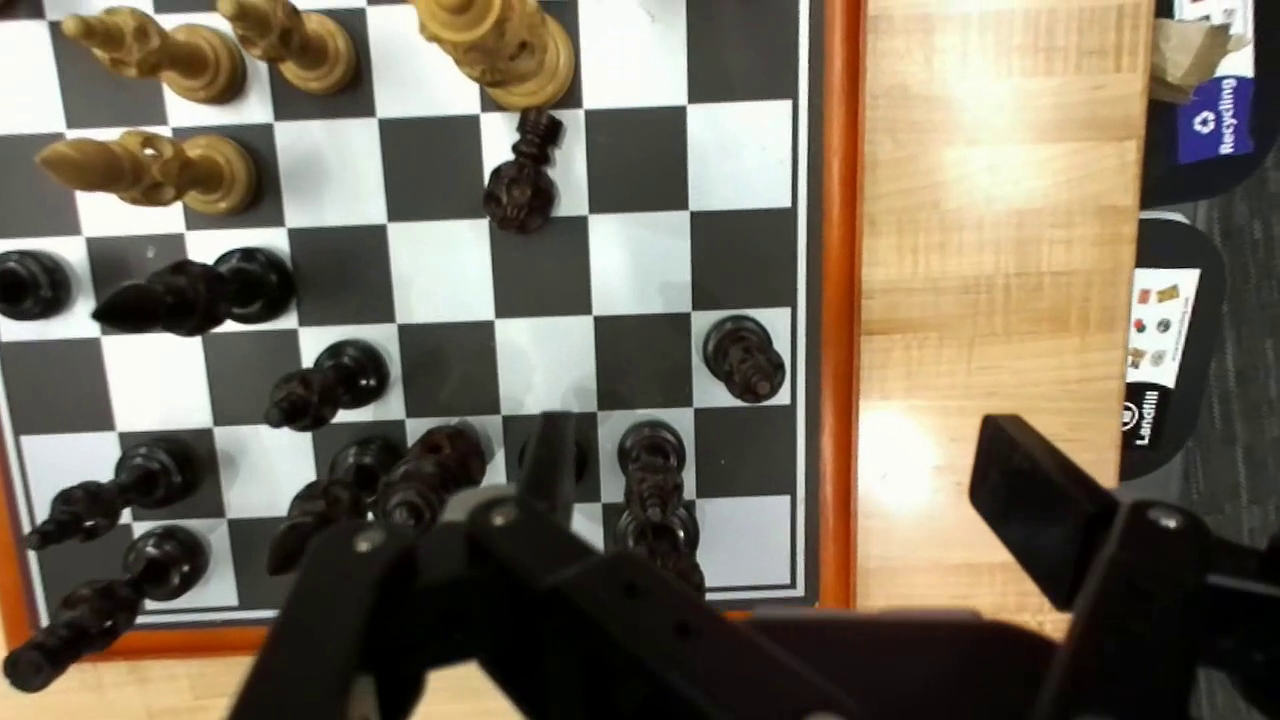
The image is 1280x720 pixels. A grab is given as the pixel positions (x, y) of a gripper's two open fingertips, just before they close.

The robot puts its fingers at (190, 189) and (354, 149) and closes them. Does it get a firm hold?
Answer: No

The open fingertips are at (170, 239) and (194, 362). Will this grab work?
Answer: Yes

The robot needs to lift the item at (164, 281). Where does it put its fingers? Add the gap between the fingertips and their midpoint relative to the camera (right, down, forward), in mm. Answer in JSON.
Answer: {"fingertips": [[89, 281], [268, 327]], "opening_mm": 58, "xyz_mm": [-149, -18, 237]}

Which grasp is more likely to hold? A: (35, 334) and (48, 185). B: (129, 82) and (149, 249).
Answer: B

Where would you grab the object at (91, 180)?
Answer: [[134, 247], [143, 90]]

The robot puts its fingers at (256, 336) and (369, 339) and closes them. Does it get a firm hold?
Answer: No

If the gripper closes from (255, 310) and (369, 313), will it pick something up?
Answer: No

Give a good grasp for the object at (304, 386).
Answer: [[283, 342], [346, 448]]

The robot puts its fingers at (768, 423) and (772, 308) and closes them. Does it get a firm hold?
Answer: Yes

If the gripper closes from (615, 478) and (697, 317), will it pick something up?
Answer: No

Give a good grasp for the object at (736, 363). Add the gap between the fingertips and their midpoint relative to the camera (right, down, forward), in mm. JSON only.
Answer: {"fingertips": [[690, 364], [805, 370]], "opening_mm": 41, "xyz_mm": [38, 2, 260]}

